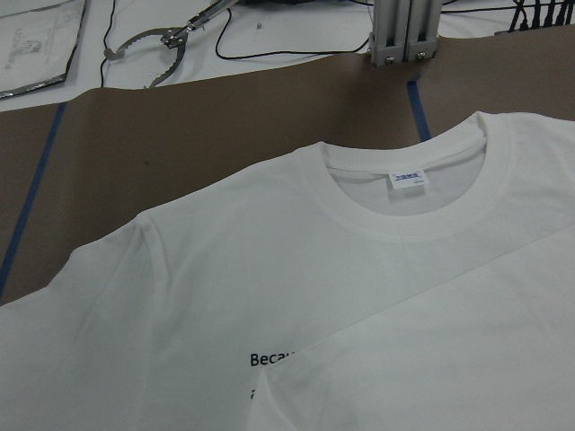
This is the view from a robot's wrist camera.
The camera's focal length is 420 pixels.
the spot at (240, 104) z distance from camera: 45 cm.
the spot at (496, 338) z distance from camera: 29 cm.
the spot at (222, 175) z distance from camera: 40 cm.
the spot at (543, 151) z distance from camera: 37 cm.
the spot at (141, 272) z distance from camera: 36 cm.
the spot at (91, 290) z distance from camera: 35 cm.
